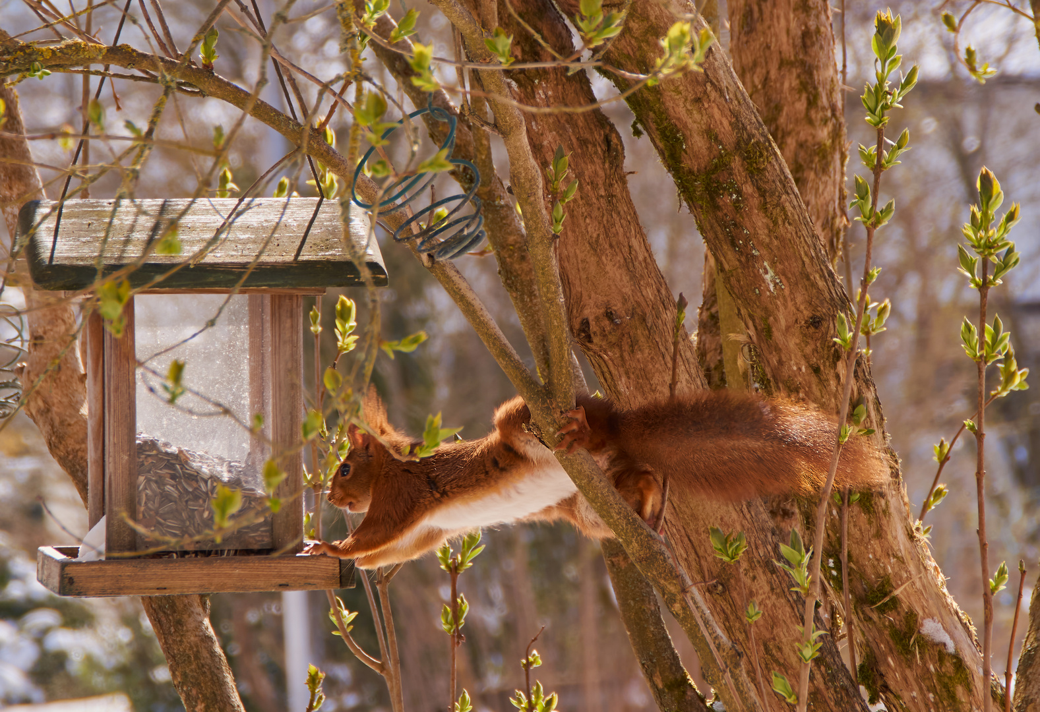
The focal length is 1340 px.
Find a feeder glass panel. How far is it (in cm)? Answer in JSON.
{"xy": [196, 421], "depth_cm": 103.0}
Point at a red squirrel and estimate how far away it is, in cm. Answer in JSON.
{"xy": [614, 440], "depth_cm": 99.1}
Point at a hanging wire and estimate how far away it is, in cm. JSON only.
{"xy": [413, 186], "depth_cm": 85.5}
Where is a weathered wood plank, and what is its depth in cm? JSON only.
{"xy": [196, 238], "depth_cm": 94.2}
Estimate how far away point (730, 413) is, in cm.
93.1
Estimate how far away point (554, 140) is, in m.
1.079
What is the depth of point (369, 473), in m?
1.196
